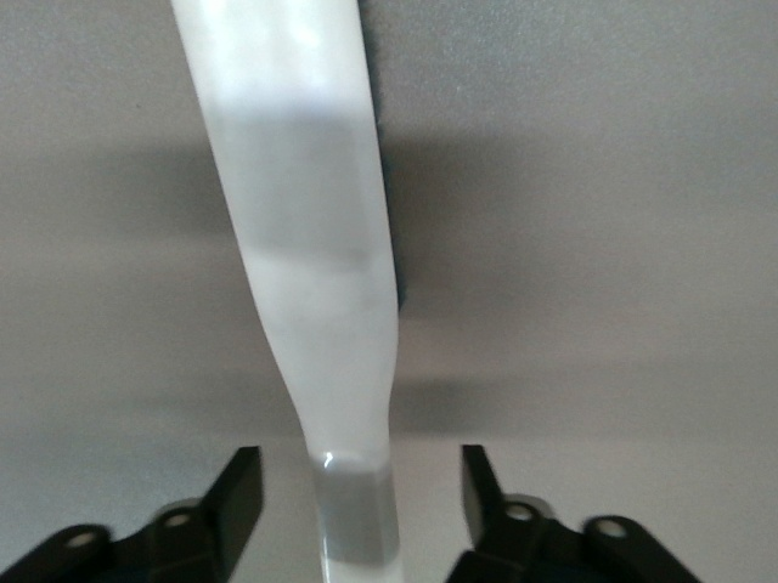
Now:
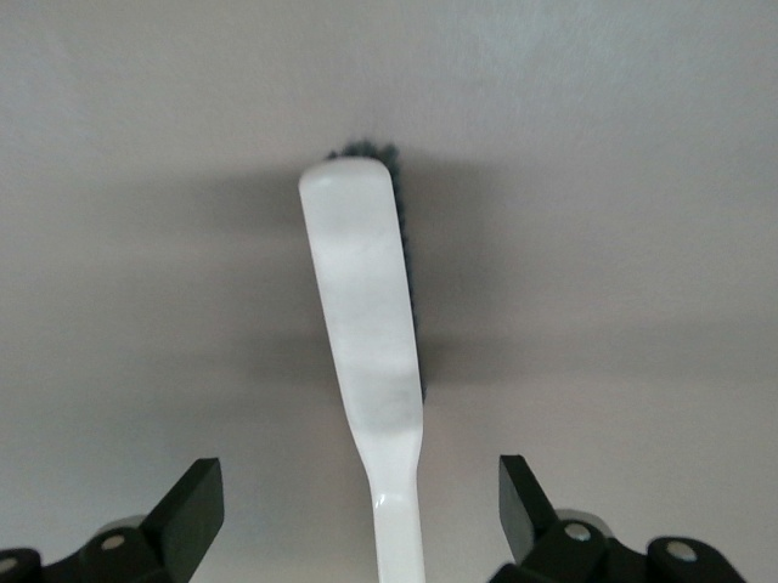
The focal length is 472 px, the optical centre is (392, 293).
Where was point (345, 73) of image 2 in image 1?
out of view
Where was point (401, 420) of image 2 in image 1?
[361, 328]
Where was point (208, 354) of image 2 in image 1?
[64, 242]
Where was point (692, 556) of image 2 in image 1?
on the gripper
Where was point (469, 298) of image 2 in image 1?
[477, 129]
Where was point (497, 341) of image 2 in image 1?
[521, 208]
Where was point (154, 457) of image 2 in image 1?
[9, 409]
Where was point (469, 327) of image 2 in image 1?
[476, 182]
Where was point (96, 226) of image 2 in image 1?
out of view
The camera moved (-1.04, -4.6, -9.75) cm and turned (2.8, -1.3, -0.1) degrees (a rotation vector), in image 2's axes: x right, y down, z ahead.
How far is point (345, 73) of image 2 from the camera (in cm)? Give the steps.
Same point in image 1: out of view, so can't triangulate
Depth by eye ≈ 21.2 cm
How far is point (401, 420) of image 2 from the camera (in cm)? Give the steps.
Same point in image 1: (361, 328)
Lens distortion: small
Without the rotation = (361, 328) rotated by (-2.8, 1.3, 0.1) degrees = (372, 351)
Shift in y = 351 - 420 = -69 px
Pixels from centre = 351 - 293 = 58 px
Depth = (focal length · move down - pixels from centre · move ahead) / shift = (472 · (-4.6) - 58 · (-9.75)) / (-69) = (-2171.2 - (-565.5)) / (-69) = -1605.7 / (-69) = 23.3 cm
